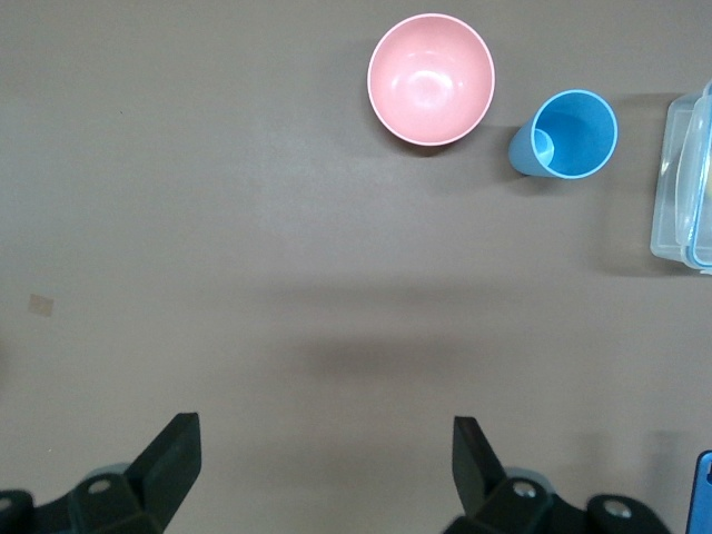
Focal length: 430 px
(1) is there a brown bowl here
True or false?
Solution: false
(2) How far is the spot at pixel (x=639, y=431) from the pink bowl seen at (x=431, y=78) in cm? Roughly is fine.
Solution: 51 cm
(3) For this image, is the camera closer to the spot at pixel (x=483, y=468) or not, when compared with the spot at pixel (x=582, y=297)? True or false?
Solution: true
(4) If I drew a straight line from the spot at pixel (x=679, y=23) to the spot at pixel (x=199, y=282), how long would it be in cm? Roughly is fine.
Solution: 64 cm
